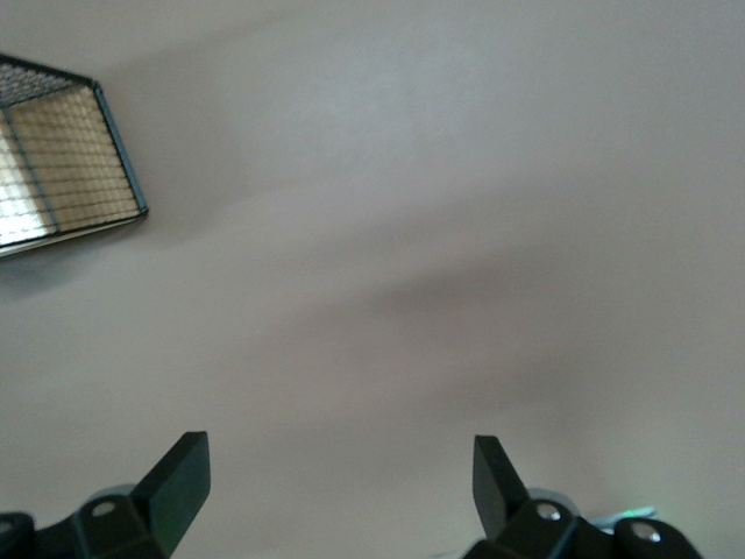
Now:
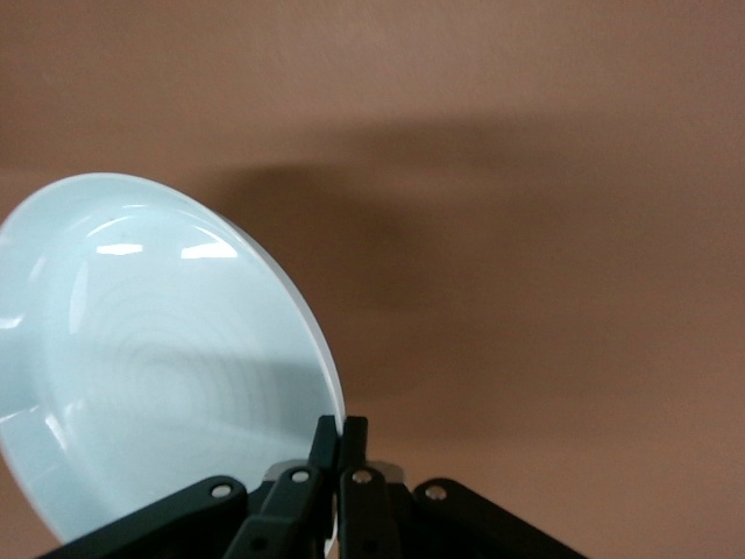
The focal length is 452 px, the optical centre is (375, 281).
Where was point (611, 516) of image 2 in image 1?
[710, 335]
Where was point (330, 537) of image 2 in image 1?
on the gripper
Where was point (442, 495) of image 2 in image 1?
on the gripper
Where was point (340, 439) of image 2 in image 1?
on the gripper
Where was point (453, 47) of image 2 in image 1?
[511, 39]
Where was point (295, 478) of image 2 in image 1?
on the gripper
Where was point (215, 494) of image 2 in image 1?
on the gripper
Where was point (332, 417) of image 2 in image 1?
on the gripper
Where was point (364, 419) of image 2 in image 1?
on the gripper
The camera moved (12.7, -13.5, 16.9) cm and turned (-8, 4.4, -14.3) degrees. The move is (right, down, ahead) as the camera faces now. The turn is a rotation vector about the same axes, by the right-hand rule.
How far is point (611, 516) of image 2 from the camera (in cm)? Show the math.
In image 1: (710, 335)
Lens distortion: small
With the camera's turn undone = (710, 335) rotated by (8, -4.4, 14.3) degrees = (640, 343)
Parallax in y = 343 - 516 = -173 px
Pixels from centre = 343 - 281 = 62 px
Depth = (focal length * move down - pixels from centre * move ahead) / parallax = (452 * (-13.5) - 62 * 16.9) / (-173) = (-6102 - 1047.8) / (-173) = -7149.8 / (-173) = 41.3 cm
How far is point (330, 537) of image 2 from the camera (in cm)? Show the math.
In image 1: it moves with the camera, so can't triangulate
Depth by eye ≈ 12.9 cm
